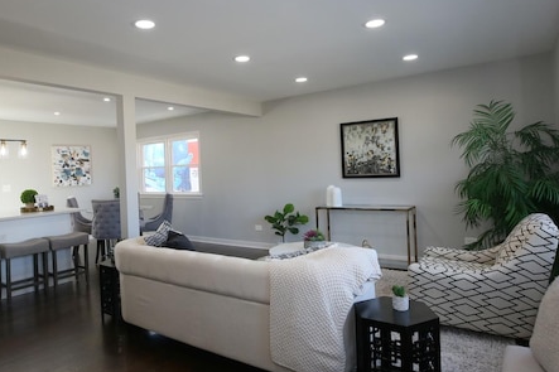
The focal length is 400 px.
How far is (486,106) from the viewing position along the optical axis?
4.68 m

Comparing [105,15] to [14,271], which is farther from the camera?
[14,271]

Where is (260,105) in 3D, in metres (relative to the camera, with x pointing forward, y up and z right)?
(6.63, 1.35, -0.33)

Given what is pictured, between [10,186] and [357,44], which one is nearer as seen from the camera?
[357,44]

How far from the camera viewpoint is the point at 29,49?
3.22m

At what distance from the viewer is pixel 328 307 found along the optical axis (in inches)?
86.9

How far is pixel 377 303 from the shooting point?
8.01 feet

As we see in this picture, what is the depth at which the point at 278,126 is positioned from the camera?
6.54m

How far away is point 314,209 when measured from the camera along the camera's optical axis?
6264 mm

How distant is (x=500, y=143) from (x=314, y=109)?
98.0 inches

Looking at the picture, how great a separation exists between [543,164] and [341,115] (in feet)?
8.18

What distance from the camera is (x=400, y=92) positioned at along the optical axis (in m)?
5.50

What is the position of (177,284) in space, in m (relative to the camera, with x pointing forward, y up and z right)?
(2.78, -0.69, -0.73)

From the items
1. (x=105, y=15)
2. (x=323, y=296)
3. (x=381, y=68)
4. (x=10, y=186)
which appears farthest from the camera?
(x=10, y=186)

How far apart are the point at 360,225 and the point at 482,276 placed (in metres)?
2.75

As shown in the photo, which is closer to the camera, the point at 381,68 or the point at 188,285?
the point at 188,285

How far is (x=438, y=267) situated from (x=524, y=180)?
5.34 feet

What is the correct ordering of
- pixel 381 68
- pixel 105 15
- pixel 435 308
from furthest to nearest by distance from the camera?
pixel 381 68 > pixel 435 308 > pixel 105 15

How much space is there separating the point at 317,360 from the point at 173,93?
3.81 m

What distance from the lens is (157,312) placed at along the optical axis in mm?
2923

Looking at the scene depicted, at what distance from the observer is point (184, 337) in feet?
9.10

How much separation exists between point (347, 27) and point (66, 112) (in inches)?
217

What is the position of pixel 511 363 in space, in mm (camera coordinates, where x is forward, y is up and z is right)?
(1808, -736, 952)
